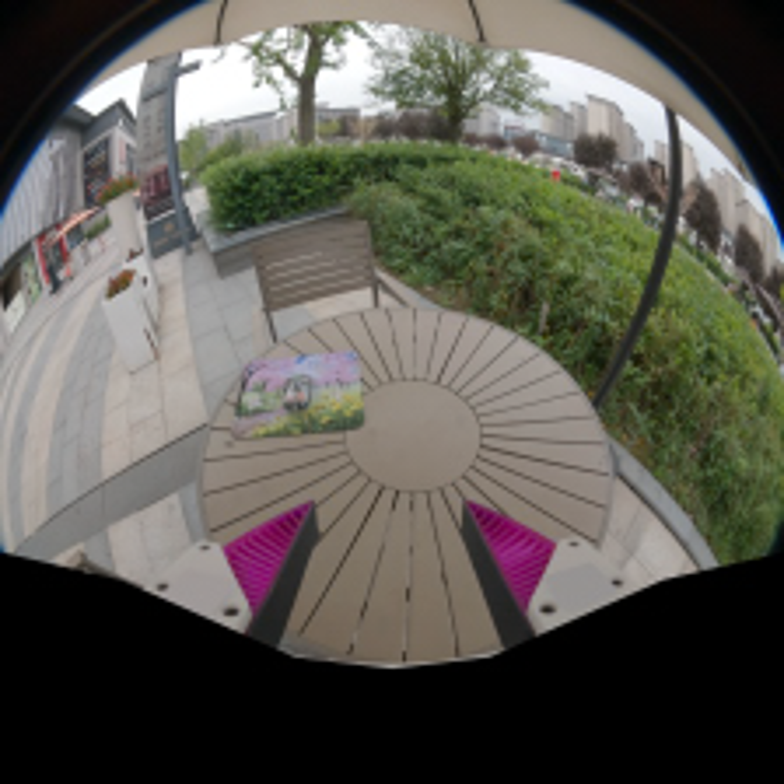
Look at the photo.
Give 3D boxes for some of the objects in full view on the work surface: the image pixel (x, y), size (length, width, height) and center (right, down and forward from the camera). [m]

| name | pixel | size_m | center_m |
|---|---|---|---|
| colorful mouse pad | [306, 393] | [0.266, 0.217, 0.025] | [-0.198, -0.007, 0.618] |

